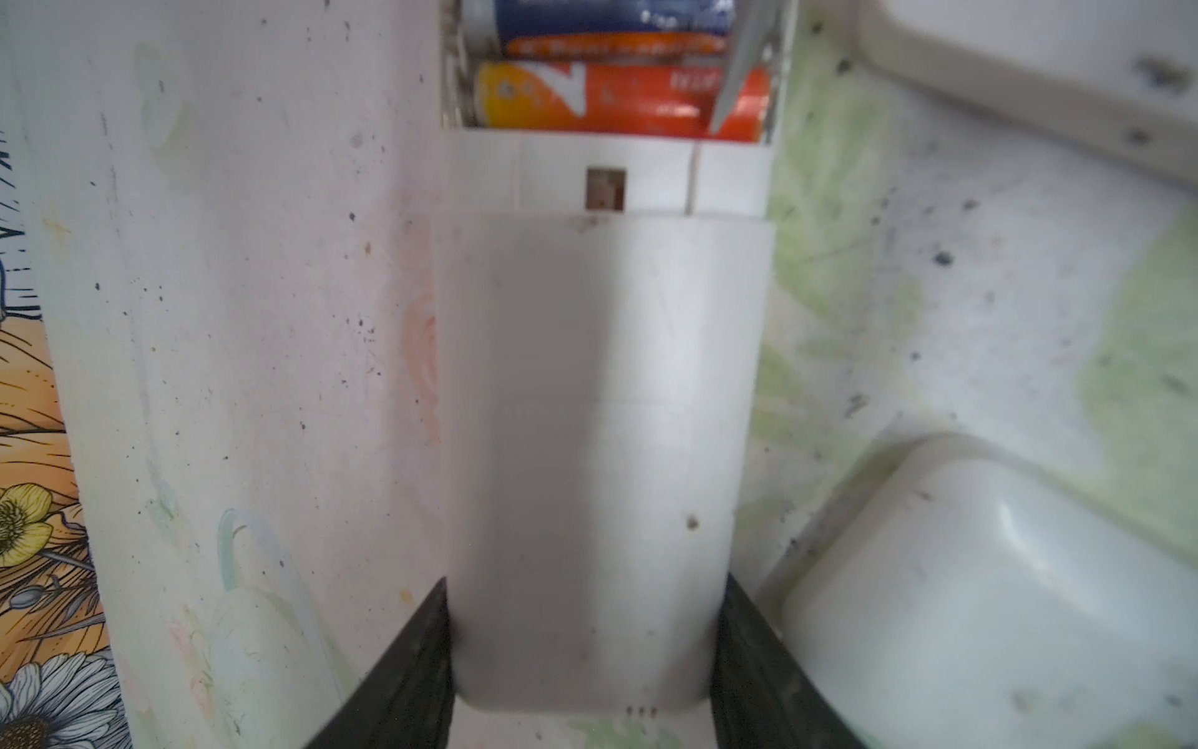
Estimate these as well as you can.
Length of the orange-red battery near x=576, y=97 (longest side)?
4.2 centimeters
